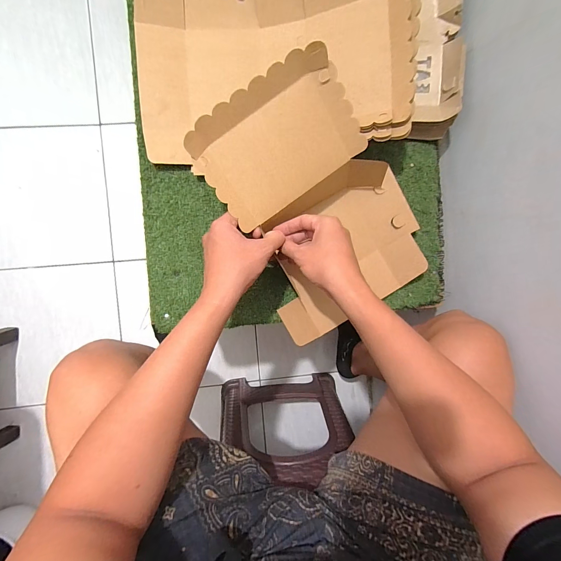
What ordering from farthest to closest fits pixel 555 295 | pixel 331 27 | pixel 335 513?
pixel 331 27, pixel 335 513, pixel 555 295

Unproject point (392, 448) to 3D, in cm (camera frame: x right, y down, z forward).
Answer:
(15.4, 23.3, 41.5)

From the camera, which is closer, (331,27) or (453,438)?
(453,438)

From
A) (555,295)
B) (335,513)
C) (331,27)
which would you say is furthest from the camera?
(331,27)

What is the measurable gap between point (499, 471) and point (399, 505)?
13.8 cm

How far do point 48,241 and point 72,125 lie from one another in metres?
0.347

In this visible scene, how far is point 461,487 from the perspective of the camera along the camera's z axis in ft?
1.043

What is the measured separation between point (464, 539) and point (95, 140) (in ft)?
3.848

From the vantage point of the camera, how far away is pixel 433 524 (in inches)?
14.05

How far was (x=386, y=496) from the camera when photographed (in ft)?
1.266

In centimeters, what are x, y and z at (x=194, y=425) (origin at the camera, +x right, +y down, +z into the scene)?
(-13.3, 22.4, 46.5)

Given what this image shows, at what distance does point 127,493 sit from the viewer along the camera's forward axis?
0.907 feet

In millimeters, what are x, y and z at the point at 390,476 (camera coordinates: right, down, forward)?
(144, 257, 394)

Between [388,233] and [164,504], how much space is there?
49.0 centimetres

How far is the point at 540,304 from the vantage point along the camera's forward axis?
0.379 metres

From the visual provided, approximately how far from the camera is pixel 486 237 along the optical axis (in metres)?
0.468

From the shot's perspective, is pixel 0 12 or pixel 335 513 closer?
pixel 335 513

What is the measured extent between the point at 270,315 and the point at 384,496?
0.963 ft

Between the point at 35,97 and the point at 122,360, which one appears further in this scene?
the point at 35,97

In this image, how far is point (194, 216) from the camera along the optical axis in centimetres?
49.7

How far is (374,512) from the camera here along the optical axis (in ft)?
1.278

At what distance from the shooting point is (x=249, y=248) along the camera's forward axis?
0.376 metres

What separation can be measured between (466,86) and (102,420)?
677mm
